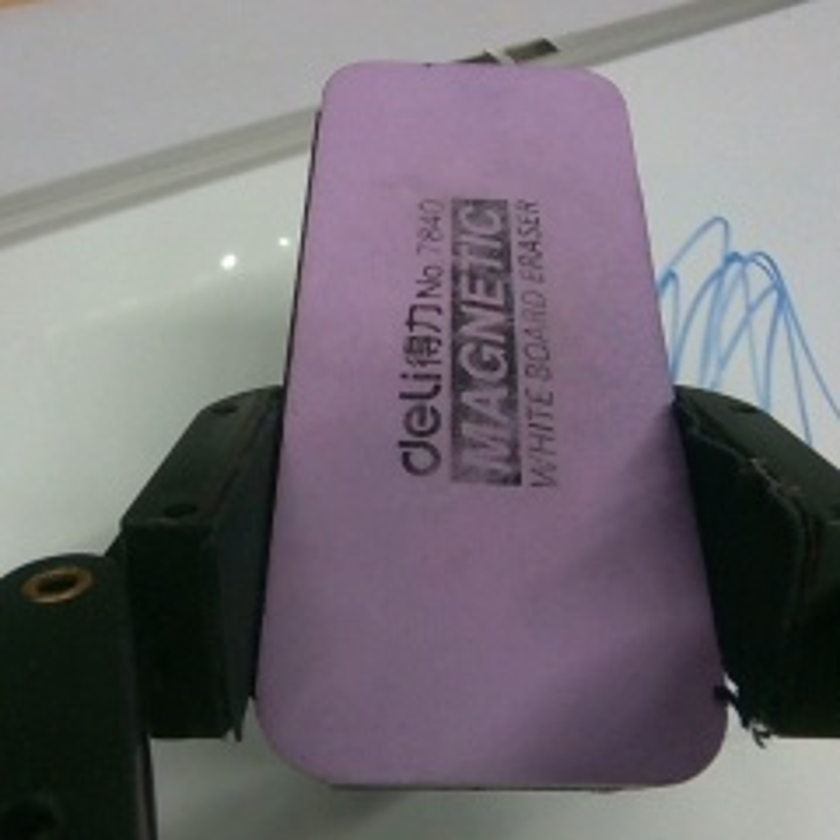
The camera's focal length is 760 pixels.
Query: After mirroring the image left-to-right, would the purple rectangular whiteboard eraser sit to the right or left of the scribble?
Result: right
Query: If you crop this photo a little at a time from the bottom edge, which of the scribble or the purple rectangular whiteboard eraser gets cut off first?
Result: the purple rectangular whiteboard eraser
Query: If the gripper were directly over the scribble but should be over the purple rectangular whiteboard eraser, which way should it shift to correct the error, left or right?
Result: left
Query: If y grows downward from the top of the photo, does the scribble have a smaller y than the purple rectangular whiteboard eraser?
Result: yes
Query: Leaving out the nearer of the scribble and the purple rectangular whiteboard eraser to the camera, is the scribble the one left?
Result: yes
